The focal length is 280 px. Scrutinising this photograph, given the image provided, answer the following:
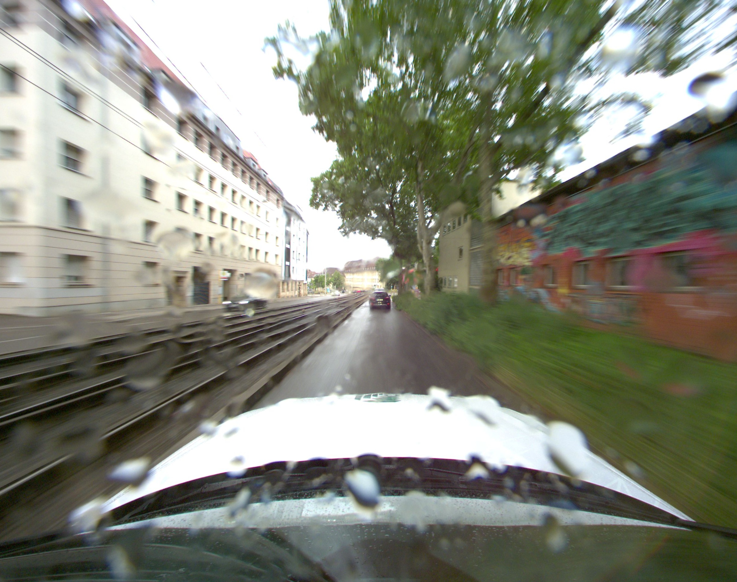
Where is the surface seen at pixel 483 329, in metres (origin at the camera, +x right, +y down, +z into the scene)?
(2.16, 0.78, 5.42)

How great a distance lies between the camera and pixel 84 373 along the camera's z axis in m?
4.92

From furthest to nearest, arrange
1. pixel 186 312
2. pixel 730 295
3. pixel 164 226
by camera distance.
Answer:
pixel 164 226 → pixel 186 312 → pixel 730 295

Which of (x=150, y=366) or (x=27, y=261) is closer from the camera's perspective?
(x=150, y=366)

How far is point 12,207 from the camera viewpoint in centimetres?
1368

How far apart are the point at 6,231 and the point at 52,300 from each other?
12.3ft

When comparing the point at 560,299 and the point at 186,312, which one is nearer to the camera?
the point at 560,299

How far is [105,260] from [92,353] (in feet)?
44.5

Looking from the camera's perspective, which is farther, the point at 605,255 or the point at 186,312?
the point at 186,312

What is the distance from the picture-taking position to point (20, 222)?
43.6 feet

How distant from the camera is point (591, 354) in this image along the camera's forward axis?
3.31m

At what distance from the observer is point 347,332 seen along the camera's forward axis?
33.6 feet

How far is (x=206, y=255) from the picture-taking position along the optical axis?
26.0 meters

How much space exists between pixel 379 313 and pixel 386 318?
4.09m

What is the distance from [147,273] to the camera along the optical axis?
19.9 m

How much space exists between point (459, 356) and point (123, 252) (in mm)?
21520

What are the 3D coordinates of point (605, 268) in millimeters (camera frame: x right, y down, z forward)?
(6765, -593, 8057)

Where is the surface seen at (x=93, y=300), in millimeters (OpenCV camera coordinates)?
(-16026, 613, 15802)

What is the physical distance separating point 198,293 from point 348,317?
678 inches

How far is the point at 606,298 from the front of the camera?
7.91m

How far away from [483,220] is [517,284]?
289 inches

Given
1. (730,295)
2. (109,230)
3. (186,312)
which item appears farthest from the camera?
(186,312)

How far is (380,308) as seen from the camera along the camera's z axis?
77.7ft
